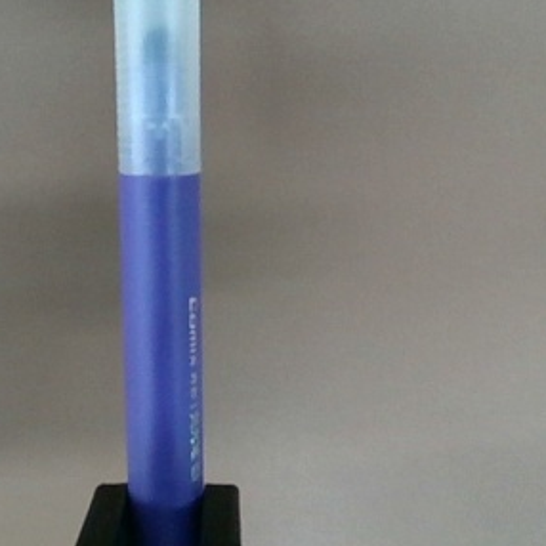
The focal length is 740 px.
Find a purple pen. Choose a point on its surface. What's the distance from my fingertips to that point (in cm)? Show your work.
Where the fingertips would meet: pixel (163, 528), depth ≈ 16.4 cm
Purple pen: pixel (155, 0), depth ≈ 13.2 cm
Ahead = object depth − fingertip depth = 13.2 − 16.4 = -3.2 cm
Right of the fingertips ≈ 0.1 cm
Down from the fingertips ≈ -10.7 cm
Distance = √(ahead² + right² + down²) = √((-3.2)² + 0.1² + (-10.7)²) = 11.2 cm
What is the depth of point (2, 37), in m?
0.258
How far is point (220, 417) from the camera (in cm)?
35.0
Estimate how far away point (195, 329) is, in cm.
14.3
